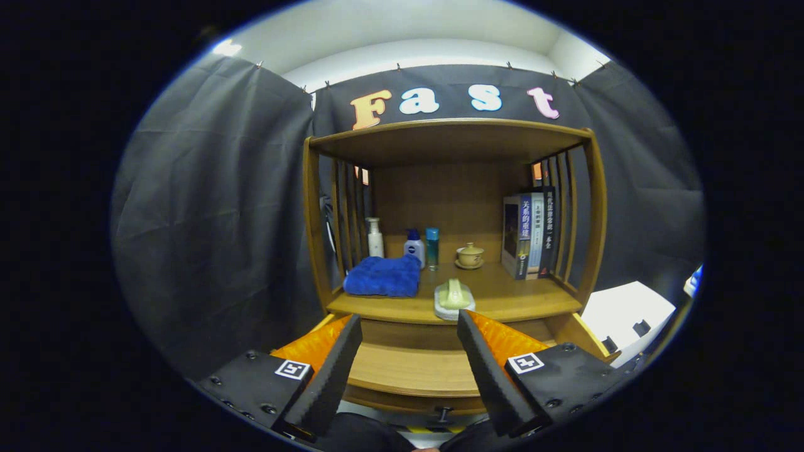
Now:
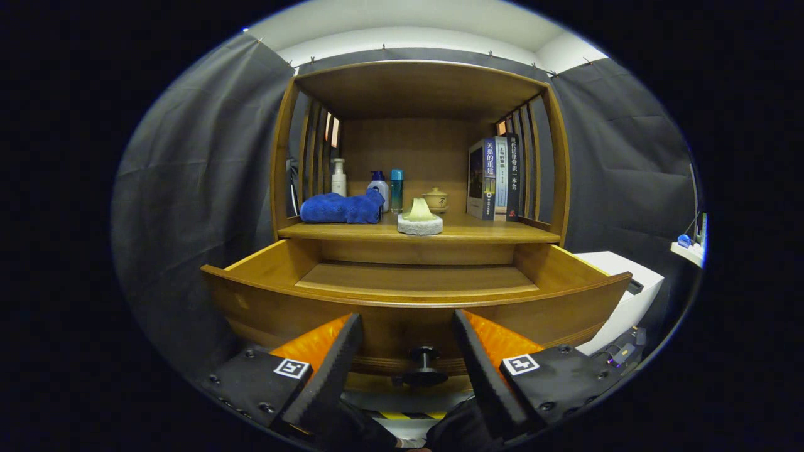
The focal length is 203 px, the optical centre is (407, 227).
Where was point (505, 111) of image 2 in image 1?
[542, 155]
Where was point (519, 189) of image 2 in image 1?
[552, 247]
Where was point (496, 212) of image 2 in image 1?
[528, 272]
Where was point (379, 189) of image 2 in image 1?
[415, 251]
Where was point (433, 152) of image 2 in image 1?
[467, 201]
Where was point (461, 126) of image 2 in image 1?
[494, 169]
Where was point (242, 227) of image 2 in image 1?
[283, 267]
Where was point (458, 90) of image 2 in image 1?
[491, 142]
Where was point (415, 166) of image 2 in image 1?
[450, 215]
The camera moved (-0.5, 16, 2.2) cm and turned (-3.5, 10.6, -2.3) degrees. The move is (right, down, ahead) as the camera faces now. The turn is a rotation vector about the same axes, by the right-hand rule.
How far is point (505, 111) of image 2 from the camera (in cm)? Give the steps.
Same point in image 1: (542, 155)
Lens distortion: too large to triangulate
Depth ≈ 46.0 cm
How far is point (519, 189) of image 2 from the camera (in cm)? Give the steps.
Same point in image 1: (552, 247)
Lens distortion: too large to triangulate
Depth ≈ 46.0 cm
